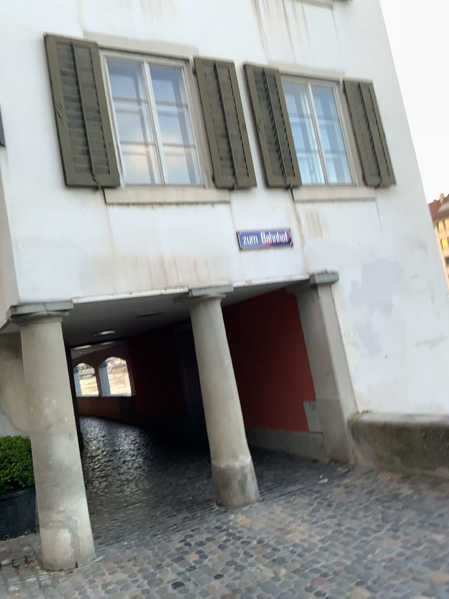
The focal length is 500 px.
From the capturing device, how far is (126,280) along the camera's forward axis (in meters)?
4.79

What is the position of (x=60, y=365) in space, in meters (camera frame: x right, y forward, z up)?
(-1.42, 4.36, -0.63)

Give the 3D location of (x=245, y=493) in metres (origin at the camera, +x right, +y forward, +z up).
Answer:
(0.21, 4.75, -1.91)

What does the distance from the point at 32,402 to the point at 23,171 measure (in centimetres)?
205

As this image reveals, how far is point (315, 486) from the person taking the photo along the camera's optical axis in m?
4.95

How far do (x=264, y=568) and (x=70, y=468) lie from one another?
71.9 inches

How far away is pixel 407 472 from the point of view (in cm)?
497

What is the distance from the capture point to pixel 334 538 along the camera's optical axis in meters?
3.77

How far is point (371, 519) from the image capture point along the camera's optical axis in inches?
158

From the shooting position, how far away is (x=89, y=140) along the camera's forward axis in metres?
4.76

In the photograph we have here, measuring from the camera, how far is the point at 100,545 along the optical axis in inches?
171

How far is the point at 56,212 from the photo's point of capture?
15.1ft

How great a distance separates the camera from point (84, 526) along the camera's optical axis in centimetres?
420

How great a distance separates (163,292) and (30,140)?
185 centimetres

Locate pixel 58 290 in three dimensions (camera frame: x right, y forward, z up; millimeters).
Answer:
(-1473, 4465, 26)
